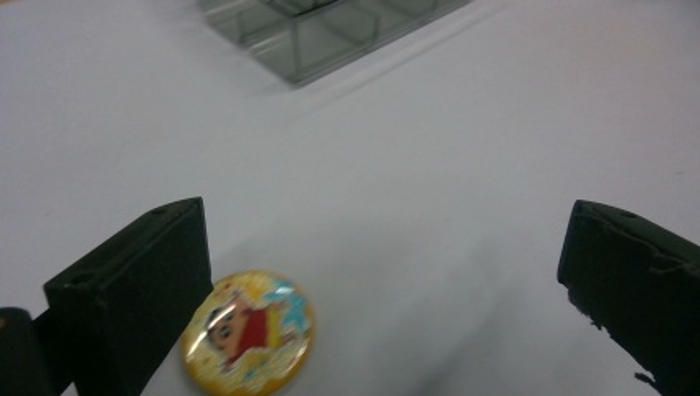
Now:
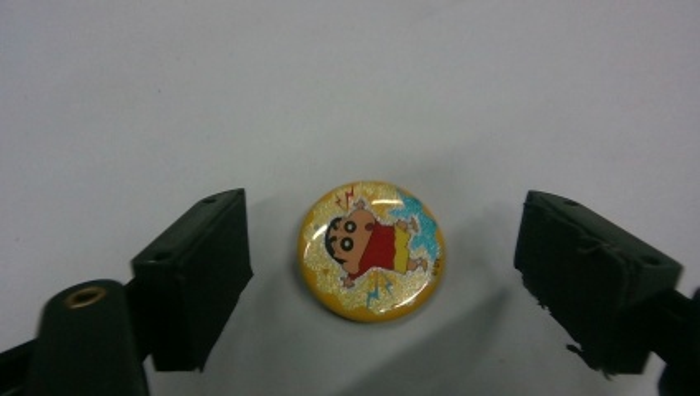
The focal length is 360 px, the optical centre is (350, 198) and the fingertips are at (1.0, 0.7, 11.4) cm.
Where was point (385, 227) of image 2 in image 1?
[259, 311]
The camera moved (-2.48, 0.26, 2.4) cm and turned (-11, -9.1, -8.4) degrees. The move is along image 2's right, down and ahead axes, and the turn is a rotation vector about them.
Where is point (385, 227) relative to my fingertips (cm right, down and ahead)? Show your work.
Same point in image 1: (259, 311)
Lens distortion: small
Without the rotation = (259, 311) rotated by (11, 9.1, 8.4) degrees = (311, 227)
Parallax in x = 311 − 385 = -74 px
Pixels from centre = 311 − 350 = -39 px
Depth = (focal length × move right − pixels from centre × move ahead) ÷ parallax = (360 × (-2.48) − (-39) × 2.4) ÷ (-74) = (-892.8 − (-93.6)) ÷ (-74) = -799.2 ÷ (-74) = 10.8 cm
Right of the camera = (x − centre x) × depth ÷ focal length = (385 − 350) × 10.8 ÷ 360 = 1.1 cm
Down from the camera = (y − centre y) × depth ÷ focal length = (227 − 198) × 10.8 ÷ 360 = 0.9 cm
Offset = (right, down, depth) − fingertips = (1.1, 0.9, 10.8) − (1.0, 0.7, 11.4) = (0.1, 0.2, -0.6) cm
Between the fingers? yes
